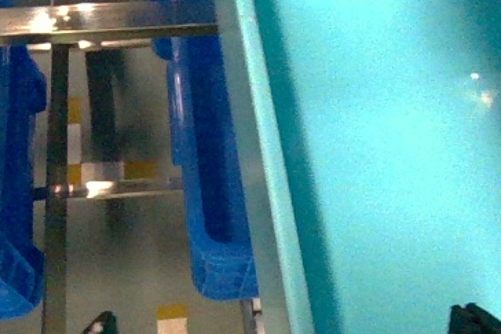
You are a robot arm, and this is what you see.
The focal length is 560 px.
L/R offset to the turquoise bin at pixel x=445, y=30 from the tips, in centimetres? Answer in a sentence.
To be in line with the turquoise bin at pixel x=445, y=30, the fingertips should slide 8.3 cm right.
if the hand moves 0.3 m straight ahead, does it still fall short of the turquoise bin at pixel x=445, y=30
no
